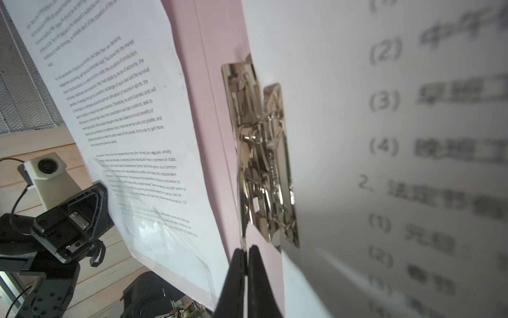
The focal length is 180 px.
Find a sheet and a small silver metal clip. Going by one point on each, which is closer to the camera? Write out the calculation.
Sheet: pixel (101, 45), depth ≈ 13.4 cm
Small silver metal clip: pixel (265, 184), depth ≈ 8.5 cm
Compare the depths: 8.5 < 13.4
Closer: small silver metal clip
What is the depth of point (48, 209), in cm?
24.6
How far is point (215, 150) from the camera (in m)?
0.112
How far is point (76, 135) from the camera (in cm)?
21.5
